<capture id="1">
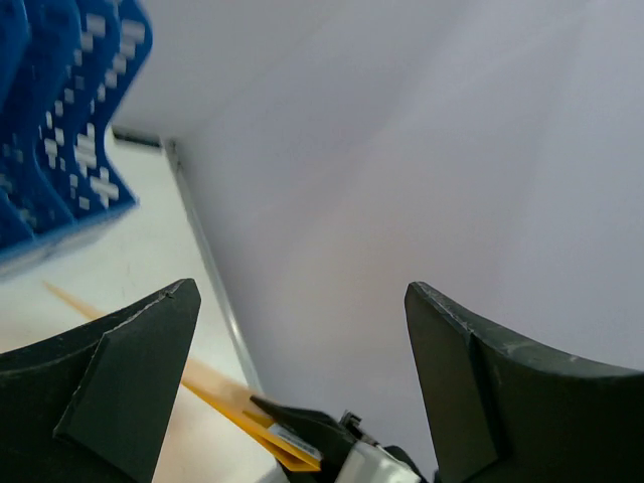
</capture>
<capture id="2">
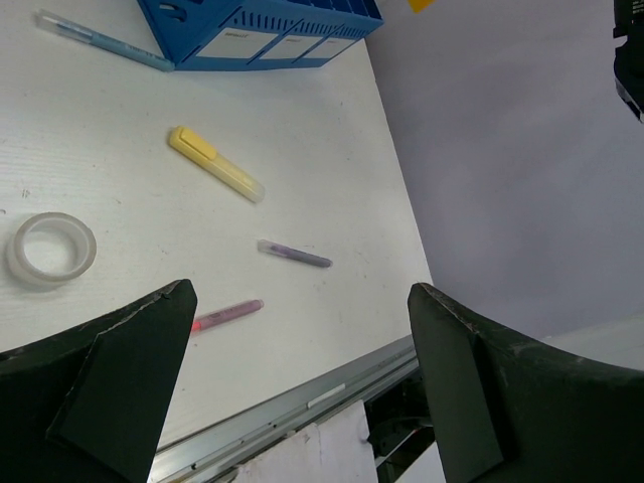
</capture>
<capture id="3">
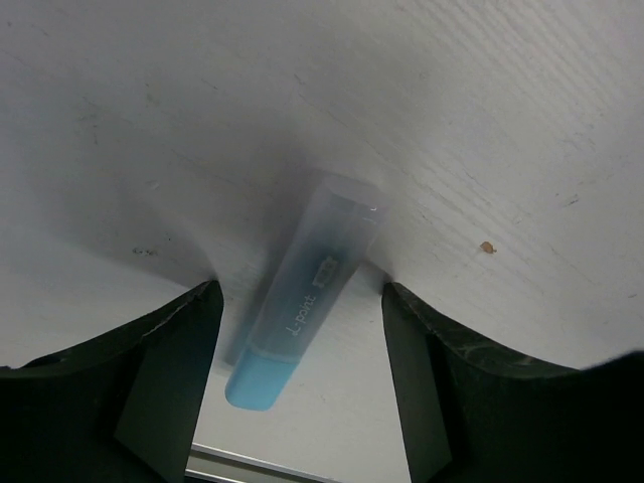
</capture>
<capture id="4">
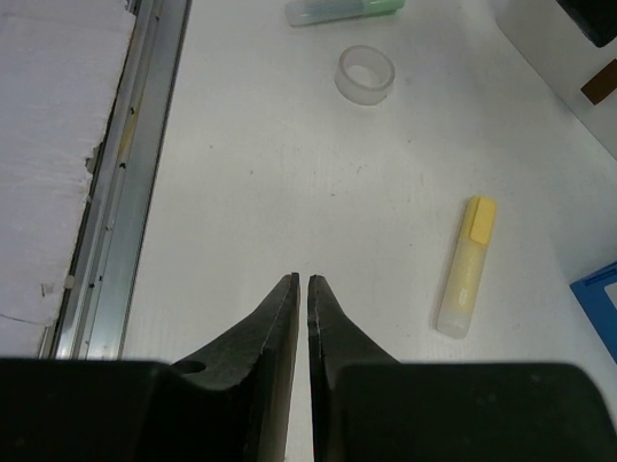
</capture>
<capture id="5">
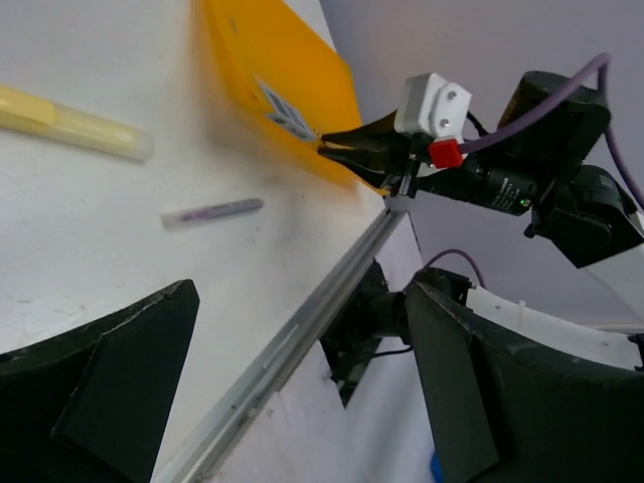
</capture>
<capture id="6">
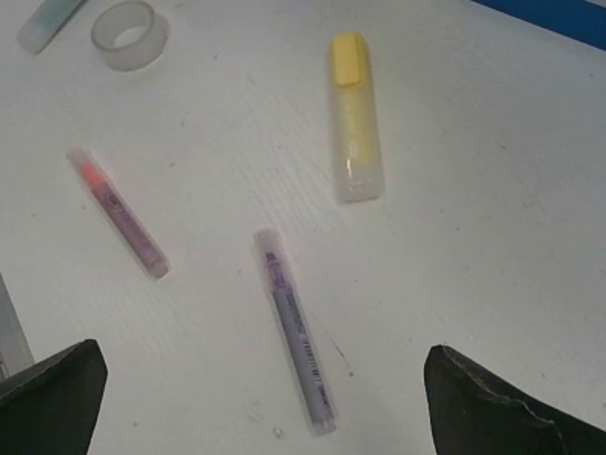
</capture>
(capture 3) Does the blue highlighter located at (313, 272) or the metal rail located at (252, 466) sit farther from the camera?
metal rail
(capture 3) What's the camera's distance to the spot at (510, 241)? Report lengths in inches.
5.4
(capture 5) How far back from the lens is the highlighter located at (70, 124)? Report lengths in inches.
10.0
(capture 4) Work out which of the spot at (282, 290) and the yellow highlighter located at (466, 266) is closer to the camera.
spot at (282, 290)
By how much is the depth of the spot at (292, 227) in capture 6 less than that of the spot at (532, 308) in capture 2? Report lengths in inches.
14.5
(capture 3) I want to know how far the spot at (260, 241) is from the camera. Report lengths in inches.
5.3
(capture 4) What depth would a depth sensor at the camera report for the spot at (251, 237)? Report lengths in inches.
13.0
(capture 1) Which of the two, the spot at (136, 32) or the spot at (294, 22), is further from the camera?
spot at (294, 22)
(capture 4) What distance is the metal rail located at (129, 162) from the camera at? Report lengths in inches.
13.6
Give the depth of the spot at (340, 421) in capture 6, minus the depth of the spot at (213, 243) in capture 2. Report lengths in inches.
-3.9
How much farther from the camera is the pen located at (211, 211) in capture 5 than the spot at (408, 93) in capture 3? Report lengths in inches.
10.1
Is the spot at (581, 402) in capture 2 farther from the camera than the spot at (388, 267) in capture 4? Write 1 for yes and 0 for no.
0
